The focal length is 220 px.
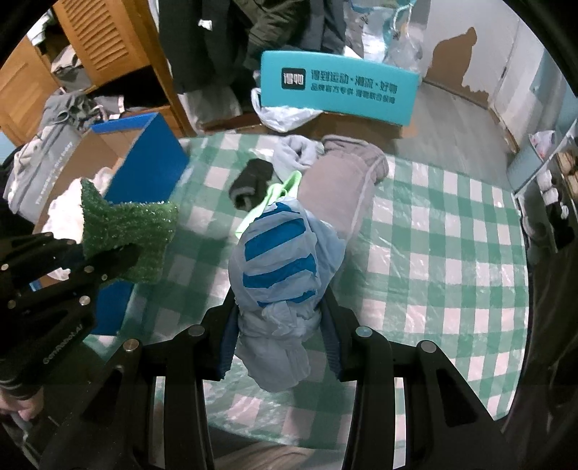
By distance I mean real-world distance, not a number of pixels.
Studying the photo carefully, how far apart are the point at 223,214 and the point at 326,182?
0.451 ft

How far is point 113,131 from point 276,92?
1.115ft

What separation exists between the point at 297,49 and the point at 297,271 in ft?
1.661

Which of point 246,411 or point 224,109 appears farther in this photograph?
point 224,109

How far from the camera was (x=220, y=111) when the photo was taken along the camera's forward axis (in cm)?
71.7

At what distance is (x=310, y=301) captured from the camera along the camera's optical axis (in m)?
0.095

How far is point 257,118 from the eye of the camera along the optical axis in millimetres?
691

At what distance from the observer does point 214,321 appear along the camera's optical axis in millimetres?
84

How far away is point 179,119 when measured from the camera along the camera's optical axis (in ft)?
2.425

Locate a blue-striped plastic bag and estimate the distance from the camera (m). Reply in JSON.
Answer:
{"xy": [281, 260], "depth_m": 0.085}

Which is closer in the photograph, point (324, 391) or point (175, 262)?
point (324, 391)

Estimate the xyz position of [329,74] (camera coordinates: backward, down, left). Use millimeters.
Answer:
(-360, -323, -100)

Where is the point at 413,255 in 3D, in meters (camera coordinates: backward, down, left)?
(-0.251, 0.028, -0.172)

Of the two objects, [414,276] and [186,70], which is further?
[186,70]

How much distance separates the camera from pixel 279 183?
29.7 cm

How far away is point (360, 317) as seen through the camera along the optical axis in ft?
0.755

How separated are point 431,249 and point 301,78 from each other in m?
0.399

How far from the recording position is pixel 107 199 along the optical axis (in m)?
0.193
